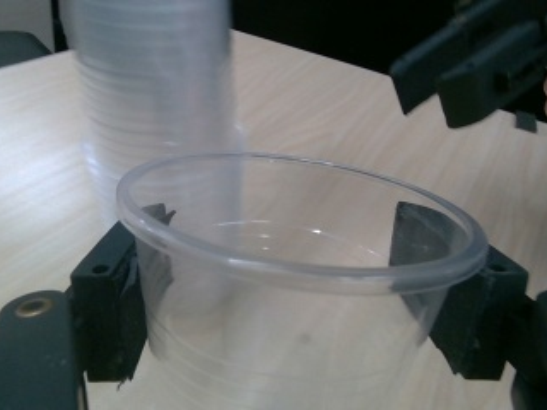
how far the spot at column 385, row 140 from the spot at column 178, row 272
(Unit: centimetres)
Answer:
33.8 centimetres or so.
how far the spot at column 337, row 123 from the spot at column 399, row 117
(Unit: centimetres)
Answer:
7.7 centimetres or so.
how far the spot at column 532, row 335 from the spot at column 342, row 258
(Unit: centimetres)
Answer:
6.8 centimetres or so.
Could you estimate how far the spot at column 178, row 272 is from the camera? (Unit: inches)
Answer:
The spot at column 178, row 272 sits about 2.5 inches away.
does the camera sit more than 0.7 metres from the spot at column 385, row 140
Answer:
Nope.
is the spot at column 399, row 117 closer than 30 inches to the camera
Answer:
Yep.
